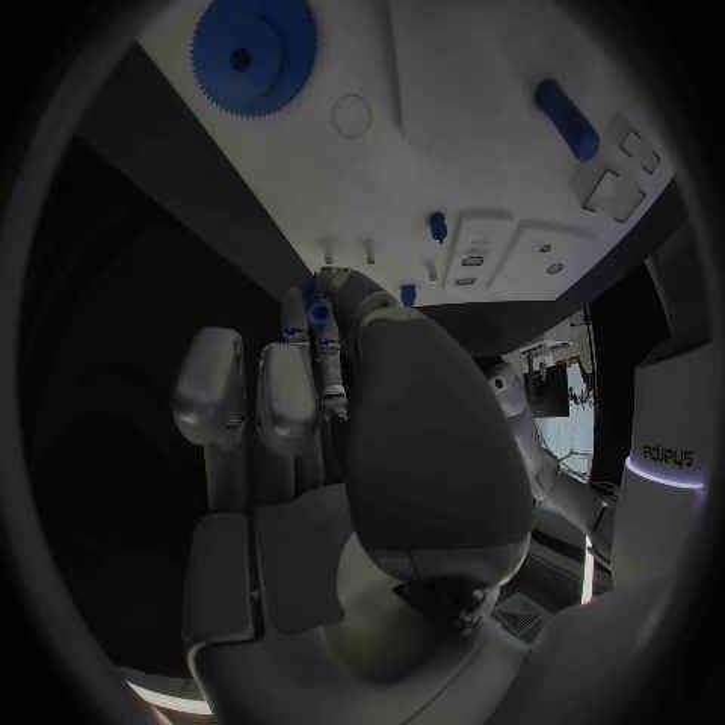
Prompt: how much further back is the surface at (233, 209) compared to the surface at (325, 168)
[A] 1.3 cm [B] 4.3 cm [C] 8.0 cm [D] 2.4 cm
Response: [D] 2.4 cm

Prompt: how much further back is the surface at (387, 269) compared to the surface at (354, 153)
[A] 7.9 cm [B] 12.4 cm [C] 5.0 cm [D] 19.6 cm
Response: [B] 12.4 cm

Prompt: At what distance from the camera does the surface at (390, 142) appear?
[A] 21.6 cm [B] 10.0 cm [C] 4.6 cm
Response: [B] 10.0 cm

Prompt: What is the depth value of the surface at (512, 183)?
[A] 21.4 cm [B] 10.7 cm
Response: [B] 10.7 cm

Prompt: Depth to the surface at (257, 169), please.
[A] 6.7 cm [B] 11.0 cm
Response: [B] 11.0 cm

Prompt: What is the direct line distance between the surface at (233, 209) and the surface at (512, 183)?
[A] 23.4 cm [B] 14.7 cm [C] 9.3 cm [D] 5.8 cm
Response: [A] 23.4 cm

